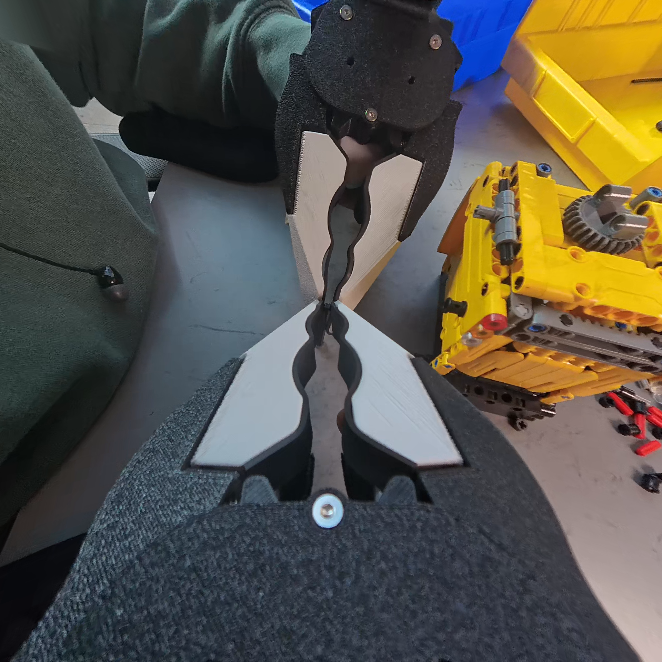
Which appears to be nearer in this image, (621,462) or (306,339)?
(306,339)

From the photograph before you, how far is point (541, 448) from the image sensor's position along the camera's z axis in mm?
173

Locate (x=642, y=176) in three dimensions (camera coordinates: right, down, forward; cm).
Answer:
(26.9, -13.3, 23.9)

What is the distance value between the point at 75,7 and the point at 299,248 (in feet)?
0.85

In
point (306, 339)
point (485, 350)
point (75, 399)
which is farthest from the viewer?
point (75, 399)

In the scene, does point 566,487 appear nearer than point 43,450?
No

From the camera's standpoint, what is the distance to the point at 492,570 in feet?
0.15

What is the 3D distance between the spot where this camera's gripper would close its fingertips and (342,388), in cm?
6.1

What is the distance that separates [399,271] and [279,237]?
4.09 inches

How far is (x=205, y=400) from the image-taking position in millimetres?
79

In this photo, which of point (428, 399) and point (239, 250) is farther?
point (239, 250)

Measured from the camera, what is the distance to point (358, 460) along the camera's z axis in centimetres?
7.4

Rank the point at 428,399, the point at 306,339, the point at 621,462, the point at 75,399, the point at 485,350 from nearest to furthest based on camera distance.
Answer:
1. the point at 428,399
2. the point at 306,339
3. the point at 485,350
4. the point at 75,399
5. the point at 621,462

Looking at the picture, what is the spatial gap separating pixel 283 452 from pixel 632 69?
0.63 meters

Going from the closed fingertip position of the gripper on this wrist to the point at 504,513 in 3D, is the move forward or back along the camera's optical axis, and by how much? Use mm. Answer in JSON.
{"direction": "back", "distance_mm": 98}

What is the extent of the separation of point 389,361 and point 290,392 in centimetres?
3.5

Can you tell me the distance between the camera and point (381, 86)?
5.26 inches

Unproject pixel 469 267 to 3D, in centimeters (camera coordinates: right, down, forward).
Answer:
(6.4, -2.9, 12.7)

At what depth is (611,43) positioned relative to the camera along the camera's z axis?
1.071ft

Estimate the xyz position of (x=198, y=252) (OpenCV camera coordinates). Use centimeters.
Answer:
(-10.6, -6.3, 22.2)

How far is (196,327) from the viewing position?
0.20 m

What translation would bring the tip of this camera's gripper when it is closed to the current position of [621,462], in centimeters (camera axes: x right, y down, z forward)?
(18.0, 9.6, 2.0)

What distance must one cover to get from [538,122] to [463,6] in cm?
13.8

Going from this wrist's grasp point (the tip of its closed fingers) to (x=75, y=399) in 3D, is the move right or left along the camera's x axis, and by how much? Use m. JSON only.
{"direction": "left", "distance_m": 0.135}

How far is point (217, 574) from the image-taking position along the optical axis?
0.04 metres

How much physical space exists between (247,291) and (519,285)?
0.560 feet

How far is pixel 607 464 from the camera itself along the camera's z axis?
17.1 centimetres
